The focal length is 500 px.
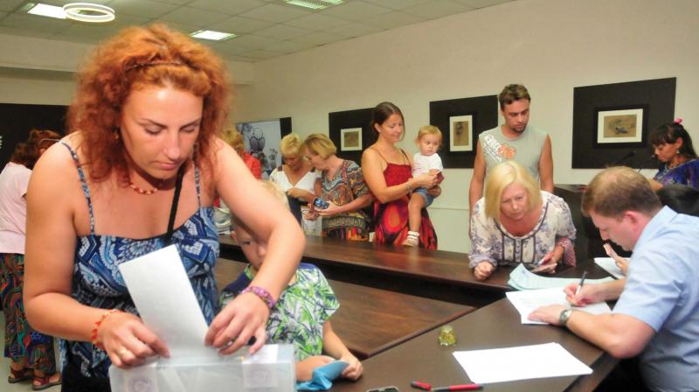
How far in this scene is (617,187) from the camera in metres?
1.59

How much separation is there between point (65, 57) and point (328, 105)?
3547 mm

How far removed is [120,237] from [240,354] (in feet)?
1.09

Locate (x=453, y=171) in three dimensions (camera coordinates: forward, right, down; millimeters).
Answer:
(5914, 1246, -287)

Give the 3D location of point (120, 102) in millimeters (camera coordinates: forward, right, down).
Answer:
(839, -389, -158)

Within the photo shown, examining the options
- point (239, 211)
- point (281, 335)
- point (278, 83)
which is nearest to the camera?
point (239, 211)

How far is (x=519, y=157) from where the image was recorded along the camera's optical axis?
3297 millimetres

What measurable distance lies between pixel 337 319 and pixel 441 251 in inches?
46.9

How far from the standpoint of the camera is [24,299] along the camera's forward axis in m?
0.88

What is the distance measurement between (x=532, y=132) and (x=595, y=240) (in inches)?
42.9

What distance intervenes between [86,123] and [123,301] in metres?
0.33

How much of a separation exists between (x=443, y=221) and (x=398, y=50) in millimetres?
2230

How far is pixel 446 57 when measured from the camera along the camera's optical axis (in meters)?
5.80

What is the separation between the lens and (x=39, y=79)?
6.98 m

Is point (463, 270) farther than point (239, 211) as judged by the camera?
Yes

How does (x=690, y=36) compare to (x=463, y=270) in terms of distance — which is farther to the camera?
(x=690, y=36)

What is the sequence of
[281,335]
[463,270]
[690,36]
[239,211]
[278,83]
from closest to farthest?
[239,211] < [281,335] < [463,270] < [690,36] < [278,83]

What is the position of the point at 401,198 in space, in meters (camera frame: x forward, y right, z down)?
(3.40, 0.36, 0.01)

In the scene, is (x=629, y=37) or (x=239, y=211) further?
(x=629, y=37)

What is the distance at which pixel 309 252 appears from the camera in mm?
3154

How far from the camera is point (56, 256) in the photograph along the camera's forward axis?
2.80ft

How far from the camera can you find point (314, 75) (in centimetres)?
741

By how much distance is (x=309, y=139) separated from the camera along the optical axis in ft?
12.9
